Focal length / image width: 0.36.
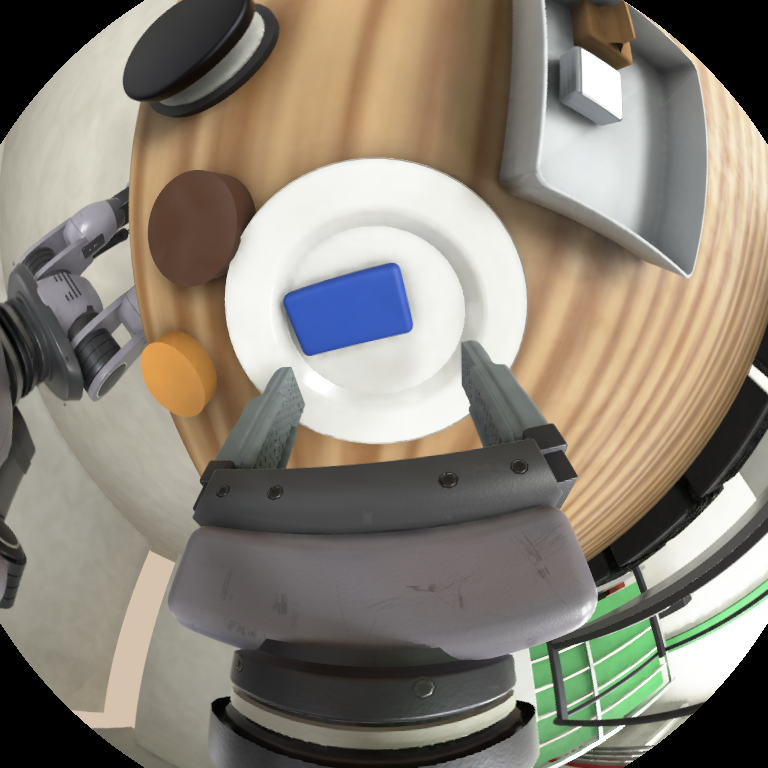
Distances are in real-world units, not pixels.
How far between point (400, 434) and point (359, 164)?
0.188m

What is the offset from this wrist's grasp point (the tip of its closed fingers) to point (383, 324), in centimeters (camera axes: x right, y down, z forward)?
(0.3, -3.1, 0.8)

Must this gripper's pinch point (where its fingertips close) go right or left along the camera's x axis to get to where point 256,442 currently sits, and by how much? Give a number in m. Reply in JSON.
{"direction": "left", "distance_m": 0.047}

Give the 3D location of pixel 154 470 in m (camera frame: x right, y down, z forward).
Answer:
(-2.077, 0.783, 1.764)

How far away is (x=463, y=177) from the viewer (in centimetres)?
12.6

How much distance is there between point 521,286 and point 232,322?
0.188 meters

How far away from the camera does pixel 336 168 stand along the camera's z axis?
0.112 meters

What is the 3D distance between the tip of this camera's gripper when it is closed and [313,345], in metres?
0.049

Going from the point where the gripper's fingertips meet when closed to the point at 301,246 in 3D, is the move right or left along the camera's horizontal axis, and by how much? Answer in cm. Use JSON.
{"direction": "left", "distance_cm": 4.5}

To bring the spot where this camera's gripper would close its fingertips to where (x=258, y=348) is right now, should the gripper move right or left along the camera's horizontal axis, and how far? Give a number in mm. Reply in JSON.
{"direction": "left", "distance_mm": 83}

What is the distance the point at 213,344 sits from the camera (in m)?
0.189

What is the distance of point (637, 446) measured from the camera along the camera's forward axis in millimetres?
263

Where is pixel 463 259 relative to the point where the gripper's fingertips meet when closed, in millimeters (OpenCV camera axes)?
(50, -68, -9)

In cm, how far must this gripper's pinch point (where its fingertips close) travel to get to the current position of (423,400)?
5.9

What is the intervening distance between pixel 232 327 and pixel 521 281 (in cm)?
19.0

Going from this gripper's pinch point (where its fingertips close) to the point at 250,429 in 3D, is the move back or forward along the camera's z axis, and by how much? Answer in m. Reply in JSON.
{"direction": "back", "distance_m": 0.050}

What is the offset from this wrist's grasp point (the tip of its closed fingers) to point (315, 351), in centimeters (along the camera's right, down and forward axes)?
(-4.1, -1.6, 1.9)

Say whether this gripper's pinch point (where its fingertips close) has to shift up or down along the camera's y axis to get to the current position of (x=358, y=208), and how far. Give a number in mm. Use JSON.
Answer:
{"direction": "up", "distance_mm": 91}

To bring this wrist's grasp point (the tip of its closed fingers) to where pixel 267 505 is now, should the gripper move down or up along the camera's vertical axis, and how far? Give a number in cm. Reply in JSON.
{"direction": "down", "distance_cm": 3.5}

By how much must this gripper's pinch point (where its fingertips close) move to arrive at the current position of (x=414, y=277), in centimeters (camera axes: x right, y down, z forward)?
(2.2, -6.1, 0.5)
